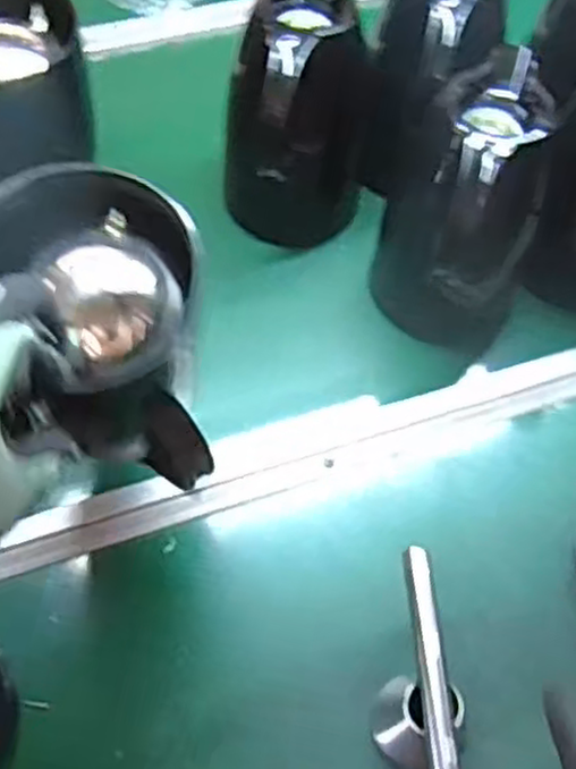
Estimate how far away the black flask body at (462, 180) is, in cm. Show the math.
Opposite edges: (514, 45), (421, 342)
Physical size ~ 24.4 cm
Apparent size = sqrt((514 - 421)**2 + (342 - 45)**2) = 311 px
Focal length ~ 840 px
Distance from the camera = focal length * physical size / apparent size = 840 * 24.4 / 311 = 65.9 cm
